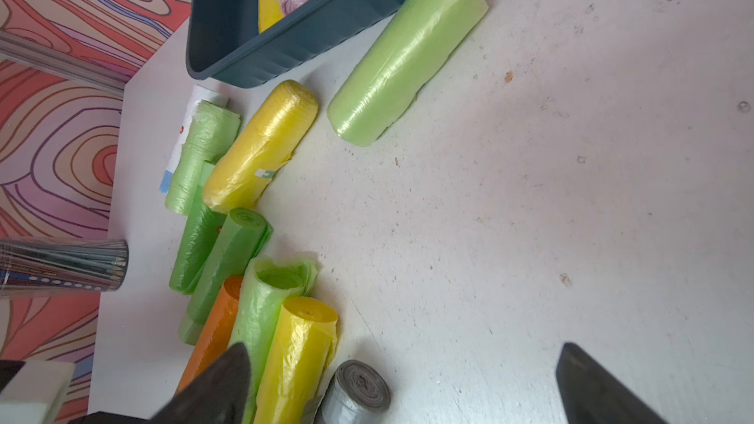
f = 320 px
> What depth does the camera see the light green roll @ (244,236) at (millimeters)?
Close to 344 mm.
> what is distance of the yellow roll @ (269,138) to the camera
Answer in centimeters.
It's about 33 cm away.
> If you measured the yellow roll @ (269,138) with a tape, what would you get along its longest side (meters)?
I'd say 0.16 m.
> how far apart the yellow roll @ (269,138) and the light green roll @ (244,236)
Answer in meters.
They're about 0.10 m apart.
